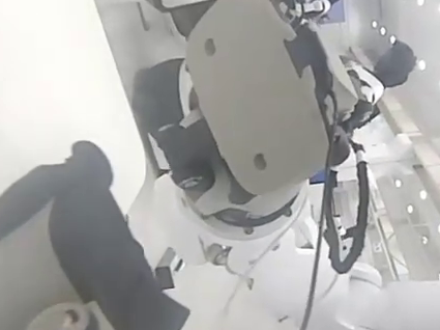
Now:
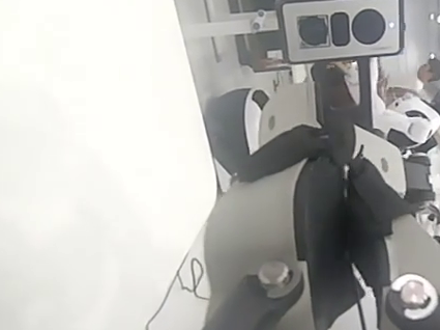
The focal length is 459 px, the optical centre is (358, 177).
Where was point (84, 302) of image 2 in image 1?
out of view
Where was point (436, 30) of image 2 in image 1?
out of view
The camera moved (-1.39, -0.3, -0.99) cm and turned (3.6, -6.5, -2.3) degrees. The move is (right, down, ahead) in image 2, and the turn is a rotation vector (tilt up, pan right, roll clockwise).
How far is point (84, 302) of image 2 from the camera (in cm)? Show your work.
In image 1: out of view, so can't triangulate
Estimated depth: about 39.5 cm
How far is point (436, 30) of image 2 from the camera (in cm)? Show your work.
In image 1: out of view, so can't triangulate
Estimated depth: about 745.6 cm
